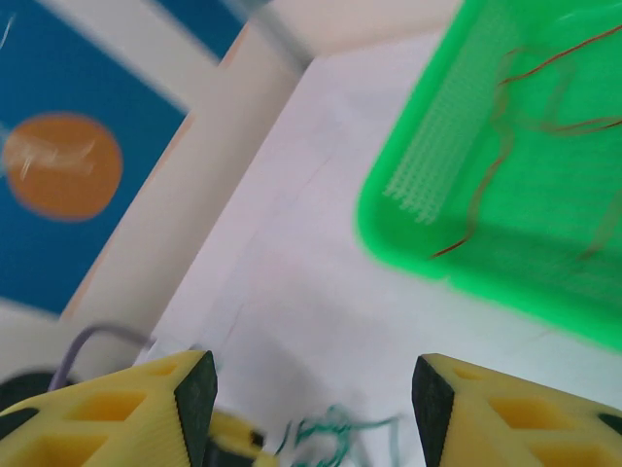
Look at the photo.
Distance of the basket at (457,127) from camera < 20 centimetres?
a. No b. Yes
a.
Measure the straight-line distance from the basket at (457,127) to the spot at (236,172).
a. 28.1 centimetres b. 49.0 centimetres
b.
how far away is the spot at (566,48) from the camera in this shot
a. 38.3 centimetres b. 24.7 centimetres
a.
The spot at (122,269) vs the spot at (468,324): how much deeper into the scene is the first?
a. 66.0 centimetres b. 34.2 centimetres
b.
